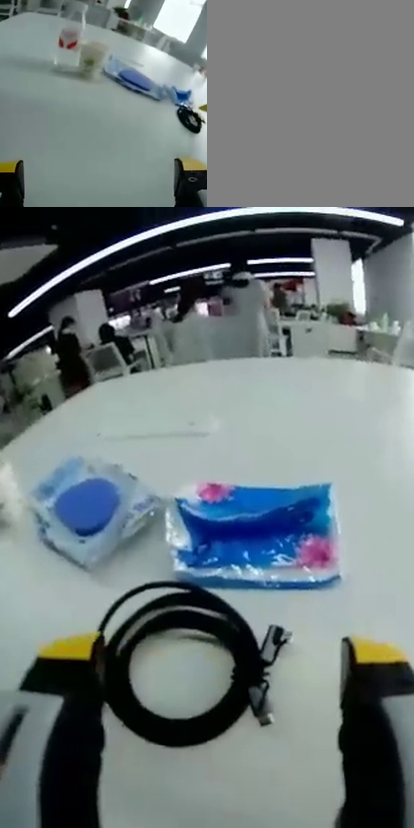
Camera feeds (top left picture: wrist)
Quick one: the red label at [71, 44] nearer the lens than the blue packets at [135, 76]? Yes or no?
yes
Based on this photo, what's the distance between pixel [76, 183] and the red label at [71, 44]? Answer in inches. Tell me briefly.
From pixel [76, 183] to the red label at [71, 44] it is 11.1 in.
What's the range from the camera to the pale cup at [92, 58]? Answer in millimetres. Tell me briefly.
From the lens, the pale cup at [92, 58] is about 341 mm away.
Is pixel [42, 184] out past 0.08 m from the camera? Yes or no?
yes
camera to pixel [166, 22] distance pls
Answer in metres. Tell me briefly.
Pixel [166, 22] lies at roughly 3.304 m from the camera.
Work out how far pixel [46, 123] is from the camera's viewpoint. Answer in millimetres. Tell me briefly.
Looking through the camera, pixel [46, 123] is about 222 mm away.
